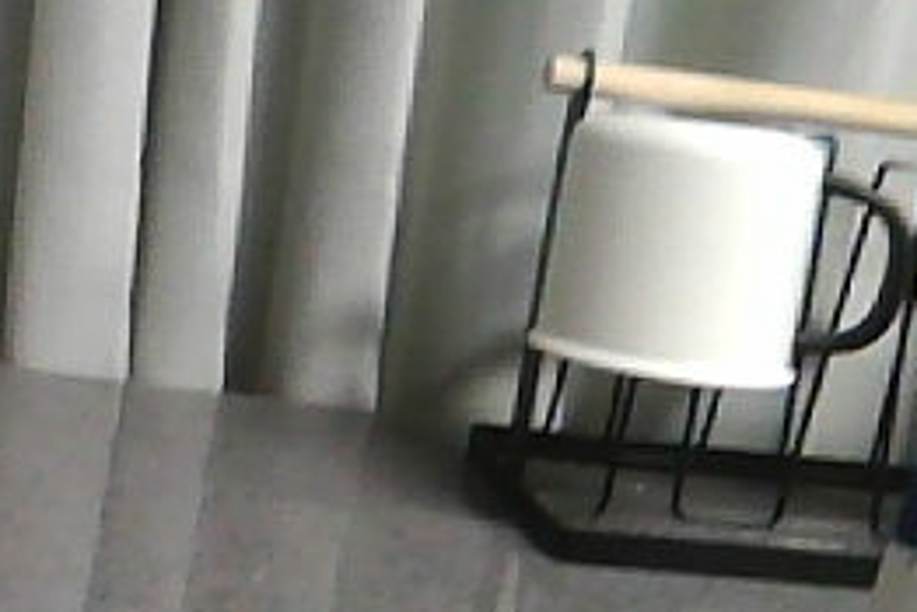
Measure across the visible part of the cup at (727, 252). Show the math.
Actual span ≈ 9.0 cm
Endpoints: (704, 385), (750, 127)
Span in pixels = √((750 − 704)² + (385 − 127)²) = 262 px
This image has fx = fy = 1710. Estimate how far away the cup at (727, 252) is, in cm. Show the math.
Depth = focal length × actual span ÷ span in pixels = 1710 × 9.0 ÷ 262 = 58.7 cm
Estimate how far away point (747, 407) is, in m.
0.732
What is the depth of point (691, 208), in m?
0.590
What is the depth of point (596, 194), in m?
0.611
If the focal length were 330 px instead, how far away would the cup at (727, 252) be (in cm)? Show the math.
Depth = focal length × actual span ÷ span in pixels = 330 × 9.0 ÷ 262 = 11.3 cm
